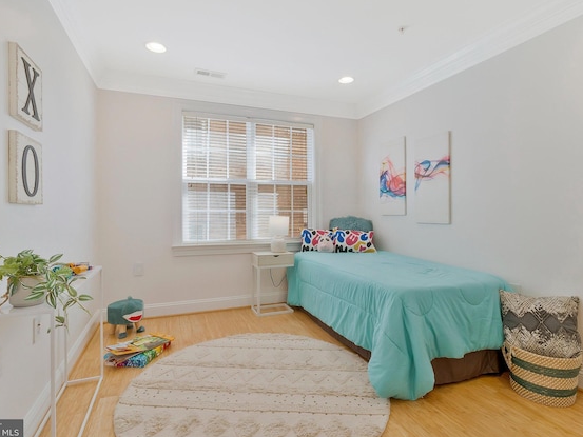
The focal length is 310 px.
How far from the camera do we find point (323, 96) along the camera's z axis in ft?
12.5

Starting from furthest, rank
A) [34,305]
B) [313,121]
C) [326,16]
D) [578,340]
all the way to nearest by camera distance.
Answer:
1. [313,121]
2. [326,16]
3. [578,340]
4. [34,305]

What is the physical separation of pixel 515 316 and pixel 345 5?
7.87 ft

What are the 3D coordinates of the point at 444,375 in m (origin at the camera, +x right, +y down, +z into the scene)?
(1.00, 1.03, 2.05)

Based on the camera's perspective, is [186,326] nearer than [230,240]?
Yes

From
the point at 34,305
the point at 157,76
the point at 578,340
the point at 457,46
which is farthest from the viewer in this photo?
the point at 157,76

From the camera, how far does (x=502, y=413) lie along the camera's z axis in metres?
1.76

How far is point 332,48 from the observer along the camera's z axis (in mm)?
2698

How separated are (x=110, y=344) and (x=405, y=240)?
9.93ft

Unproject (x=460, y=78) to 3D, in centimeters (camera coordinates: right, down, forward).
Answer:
(151, -125, 279)

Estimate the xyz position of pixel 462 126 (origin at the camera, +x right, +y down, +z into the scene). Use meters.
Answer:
(1.51, -0.81, 2.76)

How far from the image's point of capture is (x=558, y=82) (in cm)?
211

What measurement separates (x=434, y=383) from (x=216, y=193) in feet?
8.95

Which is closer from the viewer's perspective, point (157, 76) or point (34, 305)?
point (34, 305)

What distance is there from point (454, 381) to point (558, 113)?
1.94 meters

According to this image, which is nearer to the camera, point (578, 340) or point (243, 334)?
point (578, 340)

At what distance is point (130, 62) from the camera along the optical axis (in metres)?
2.91

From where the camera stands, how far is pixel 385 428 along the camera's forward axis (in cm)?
162

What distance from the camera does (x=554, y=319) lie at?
6.35 feet

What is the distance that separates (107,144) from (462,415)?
362cm

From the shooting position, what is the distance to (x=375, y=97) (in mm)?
3797

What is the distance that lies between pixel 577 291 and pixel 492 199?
822mm

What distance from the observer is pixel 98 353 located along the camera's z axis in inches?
96.6
